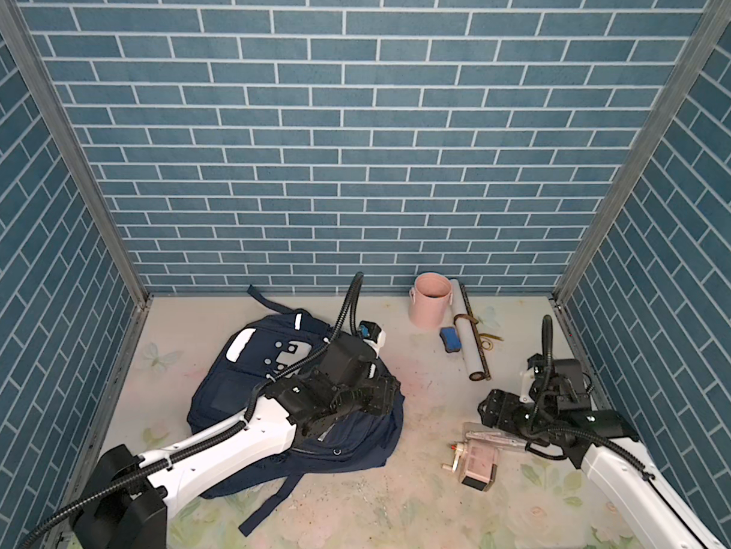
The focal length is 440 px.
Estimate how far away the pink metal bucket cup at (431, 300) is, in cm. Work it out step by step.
Actual size: about 14.8 cm
Edges: (431, 271), (431, 328)
Size in the image = 328 - 271 = 57 px
Depth = focal length * actual size / size in the image = 440 * 14.8 / 57 = 114.2 cm
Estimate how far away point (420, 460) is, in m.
0.936
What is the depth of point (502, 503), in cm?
87.7
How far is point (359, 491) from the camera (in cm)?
88.9
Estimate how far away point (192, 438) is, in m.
0.493
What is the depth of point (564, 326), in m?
1.225
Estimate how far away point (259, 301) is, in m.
1.220
